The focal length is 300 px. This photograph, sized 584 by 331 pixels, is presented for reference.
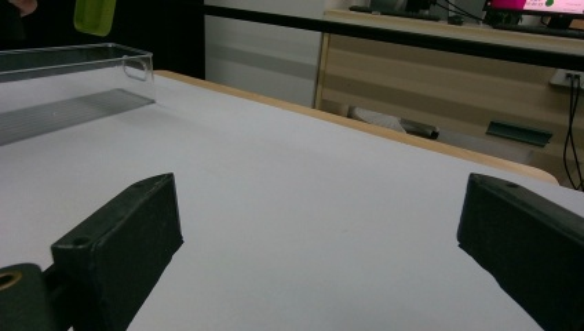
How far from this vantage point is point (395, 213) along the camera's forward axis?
0.277 m

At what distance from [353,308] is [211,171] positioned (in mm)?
191

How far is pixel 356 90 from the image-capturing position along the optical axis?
1.497 m

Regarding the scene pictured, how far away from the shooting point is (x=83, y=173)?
0.937ft

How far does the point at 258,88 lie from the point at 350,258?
1597 mm

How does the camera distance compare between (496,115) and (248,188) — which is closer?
(248,188)

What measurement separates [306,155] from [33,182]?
26.8 cm

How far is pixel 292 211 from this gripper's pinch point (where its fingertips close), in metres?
0.156

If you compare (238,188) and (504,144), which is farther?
(504,144)

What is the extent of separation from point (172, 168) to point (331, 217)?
0.168 metres

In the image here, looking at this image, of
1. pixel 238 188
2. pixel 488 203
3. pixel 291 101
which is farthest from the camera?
pixel 291 101

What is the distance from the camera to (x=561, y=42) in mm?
1049

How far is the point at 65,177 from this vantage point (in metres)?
0.277

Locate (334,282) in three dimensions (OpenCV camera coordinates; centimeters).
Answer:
(2.9, 7.9, 20.3)

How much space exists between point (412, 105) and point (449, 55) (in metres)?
0.255

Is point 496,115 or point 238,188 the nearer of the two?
point 238,188

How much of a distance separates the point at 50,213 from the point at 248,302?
0.582 ft

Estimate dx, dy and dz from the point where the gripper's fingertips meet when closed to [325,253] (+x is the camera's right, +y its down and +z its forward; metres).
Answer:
(0.017, 0.060, 0.113)

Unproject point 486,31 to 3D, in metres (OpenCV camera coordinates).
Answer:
(0.741, -0.508, 1.126)

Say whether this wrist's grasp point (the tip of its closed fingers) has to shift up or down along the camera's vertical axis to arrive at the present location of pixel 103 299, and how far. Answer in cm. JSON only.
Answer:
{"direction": "down", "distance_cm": 2.0}

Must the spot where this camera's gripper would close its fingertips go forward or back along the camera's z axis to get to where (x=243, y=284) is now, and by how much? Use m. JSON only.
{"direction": "forward", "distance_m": 0.081}

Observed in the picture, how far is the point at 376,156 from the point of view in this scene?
1.237 feet

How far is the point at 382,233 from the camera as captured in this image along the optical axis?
25.0 centimetres

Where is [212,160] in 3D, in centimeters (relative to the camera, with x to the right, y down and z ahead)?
(-8.7, -0.5, 33.0)

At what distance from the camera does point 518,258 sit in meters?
0.074

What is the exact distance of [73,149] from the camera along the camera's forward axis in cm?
32.1

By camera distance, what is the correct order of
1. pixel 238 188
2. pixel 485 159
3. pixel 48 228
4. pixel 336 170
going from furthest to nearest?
pixel 485 159
pixel 336 170
pixel 238 188
pixel 48 228
